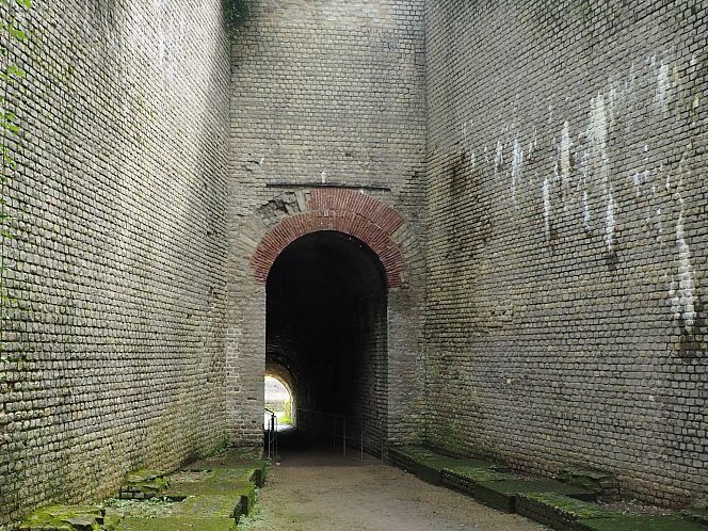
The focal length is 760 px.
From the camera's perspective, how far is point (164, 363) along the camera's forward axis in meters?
11.1

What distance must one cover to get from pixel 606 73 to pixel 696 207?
2.49m

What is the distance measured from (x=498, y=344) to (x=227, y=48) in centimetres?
757

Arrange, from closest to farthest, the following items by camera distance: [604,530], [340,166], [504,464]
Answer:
[604,530] → [504,464] → [340,166]

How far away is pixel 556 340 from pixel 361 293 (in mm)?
6361

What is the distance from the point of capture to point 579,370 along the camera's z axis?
33.8 ft

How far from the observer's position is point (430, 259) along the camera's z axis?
48.3ft

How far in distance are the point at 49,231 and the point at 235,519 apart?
146 inches

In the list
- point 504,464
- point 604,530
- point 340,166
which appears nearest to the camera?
point 604,530

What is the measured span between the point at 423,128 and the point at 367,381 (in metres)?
5.30

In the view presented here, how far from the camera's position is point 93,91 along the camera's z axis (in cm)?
860

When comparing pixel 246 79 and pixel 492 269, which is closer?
pixel 492 269

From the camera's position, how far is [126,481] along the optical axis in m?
9.20

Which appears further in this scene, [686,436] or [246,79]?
[246,79]

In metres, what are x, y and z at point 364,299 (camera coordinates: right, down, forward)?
(0.21, 0.73, 16.51)

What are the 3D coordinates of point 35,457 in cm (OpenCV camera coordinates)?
(-304, 184, 706)

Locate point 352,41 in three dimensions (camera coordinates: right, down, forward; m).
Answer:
(-0.04, -4.39, 15.21)

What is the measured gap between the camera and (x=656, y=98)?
9.30 meters

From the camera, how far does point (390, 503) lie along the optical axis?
10.5 meters

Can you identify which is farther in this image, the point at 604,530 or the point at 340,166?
the point at 340,166

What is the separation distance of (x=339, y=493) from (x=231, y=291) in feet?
15.6

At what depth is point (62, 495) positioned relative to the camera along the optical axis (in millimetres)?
7560

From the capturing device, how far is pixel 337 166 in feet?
48.7
